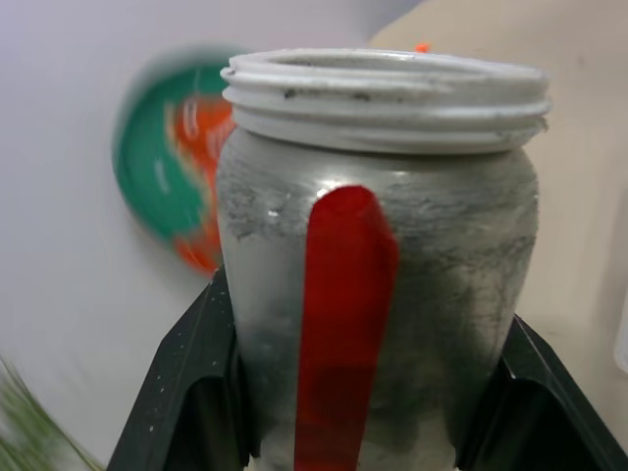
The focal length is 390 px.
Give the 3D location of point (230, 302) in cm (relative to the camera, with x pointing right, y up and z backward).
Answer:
(-1.5, -1.2, -7.0)

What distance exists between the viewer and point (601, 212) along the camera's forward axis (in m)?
0.24

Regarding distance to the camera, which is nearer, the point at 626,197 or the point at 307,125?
the point at 307,125

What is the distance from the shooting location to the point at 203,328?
0.07 m

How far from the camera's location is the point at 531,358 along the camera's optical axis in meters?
0.06

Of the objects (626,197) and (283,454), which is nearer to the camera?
(283,454)

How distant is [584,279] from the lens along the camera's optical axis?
22.9 centimetres

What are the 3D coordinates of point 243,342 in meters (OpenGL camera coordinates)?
(-0.011, -0.017, -0.062)

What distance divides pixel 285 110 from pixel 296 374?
0.126 feet

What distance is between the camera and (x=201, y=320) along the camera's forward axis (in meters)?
0.07

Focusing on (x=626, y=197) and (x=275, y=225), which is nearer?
(x=275, y=225)

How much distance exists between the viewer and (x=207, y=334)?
0.209 ft

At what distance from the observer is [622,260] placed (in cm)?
21.7

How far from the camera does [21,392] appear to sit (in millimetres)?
315

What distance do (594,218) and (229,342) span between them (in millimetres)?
269

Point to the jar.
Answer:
(377,285)

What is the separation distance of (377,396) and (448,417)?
0.55 inches

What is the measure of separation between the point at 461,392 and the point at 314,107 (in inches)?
1.93
